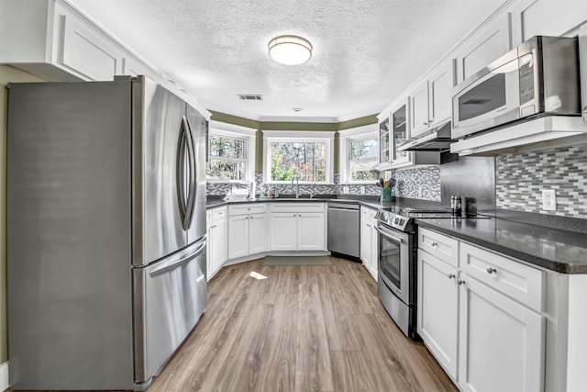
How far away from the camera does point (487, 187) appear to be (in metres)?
2.16

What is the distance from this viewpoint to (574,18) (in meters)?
1.14

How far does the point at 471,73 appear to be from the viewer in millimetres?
1953

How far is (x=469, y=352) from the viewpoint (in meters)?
1.39

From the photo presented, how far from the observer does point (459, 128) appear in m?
1.76

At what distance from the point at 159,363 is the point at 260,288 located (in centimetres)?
148

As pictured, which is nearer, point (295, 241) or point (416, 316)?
point (416, 316)

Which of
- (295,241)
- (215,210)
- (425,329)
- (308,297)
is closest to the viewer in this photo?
(425,329)

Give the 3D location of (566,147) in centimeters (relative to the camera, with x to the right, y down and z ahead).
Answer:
(152, -27, 152)

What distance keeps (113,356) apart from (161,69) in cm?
269

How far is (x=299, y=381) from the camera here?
1.61 meters

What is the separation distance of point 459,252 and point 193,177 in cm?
177

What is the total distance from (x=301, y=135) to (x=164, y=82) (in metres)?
2.53

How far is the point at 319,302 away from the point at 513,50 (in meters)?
2.37

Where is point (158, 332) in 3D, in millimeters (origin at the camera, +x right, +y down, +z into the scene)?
(-813, 821, 1639)

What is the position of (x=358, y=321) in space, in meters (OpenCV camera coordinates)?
(0.55, 1.06, 2.31)

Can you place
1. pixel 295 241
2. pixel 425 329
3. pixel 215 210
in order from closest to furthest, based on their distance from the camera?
pixel 425 329 → pixel 215 210 → pixel 295 241

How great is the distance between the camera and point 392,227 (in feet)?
7.50

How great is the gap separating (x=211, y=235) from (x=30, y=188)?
1.85 metres

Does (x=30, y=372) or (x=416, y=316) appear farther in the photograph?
(x=416, y=316)

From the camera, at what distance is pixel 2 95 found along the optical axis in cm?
154

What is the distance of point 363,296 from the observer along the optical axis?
2.84 meters

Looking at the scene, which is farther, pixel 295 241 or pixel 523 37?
pixel 295 241
